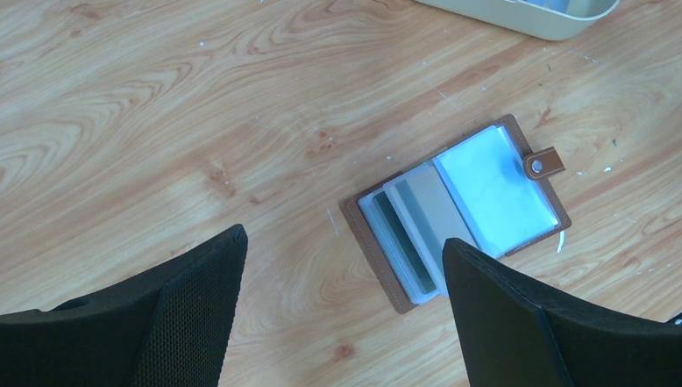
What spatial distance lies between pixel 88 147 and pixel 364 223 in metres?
0.23

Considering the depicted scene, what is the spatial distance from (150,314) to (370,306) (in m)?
0.25

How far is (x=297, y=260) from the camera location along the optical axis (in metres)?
0.31

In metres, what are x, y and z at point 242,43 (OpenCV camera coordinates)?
(-0.084, -0.127, 0.321)

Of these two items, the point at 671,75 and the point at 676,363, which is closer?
the point at 676,363

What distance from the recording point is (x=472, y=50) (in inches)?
13.00

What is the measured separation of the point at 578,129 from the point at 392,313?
22.9 cm

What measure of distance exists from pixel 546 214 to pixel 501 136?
71 mm

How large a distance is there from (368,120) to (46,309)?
0.30m

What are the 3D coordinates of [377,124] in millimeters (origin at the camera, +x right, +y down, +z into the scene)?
(31, -59, 320)

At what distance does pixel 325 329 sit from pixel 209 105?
0.677ft

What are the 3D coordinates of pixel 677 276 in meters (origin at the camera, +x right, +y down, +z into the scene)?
(0.293, 0.073, 0.322)

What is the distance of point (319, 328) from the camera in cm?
30.4

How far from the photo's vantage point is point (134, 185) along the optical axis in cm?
30.6

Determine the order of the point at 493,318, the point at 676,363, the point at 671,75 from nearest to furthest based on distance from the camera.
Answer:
1. the point at 676,363
2. the point at 493,318
3. the point at 671,75

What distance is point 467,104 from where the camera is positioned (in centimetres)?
32.6

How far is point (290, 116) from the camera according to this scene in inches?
12.49

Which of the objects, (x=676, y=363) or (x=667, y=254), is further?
(x=667, y=254)

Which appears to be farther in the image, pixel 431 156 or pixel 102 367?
pixel 431 156

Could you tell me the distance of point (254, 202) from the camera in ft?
1.02

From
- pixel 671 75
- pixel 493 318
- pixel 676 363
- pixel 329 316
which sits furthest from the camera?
pixel 671 75

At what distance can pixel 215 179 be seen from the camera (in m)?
0.31

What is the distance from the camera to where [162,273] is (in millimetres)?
99
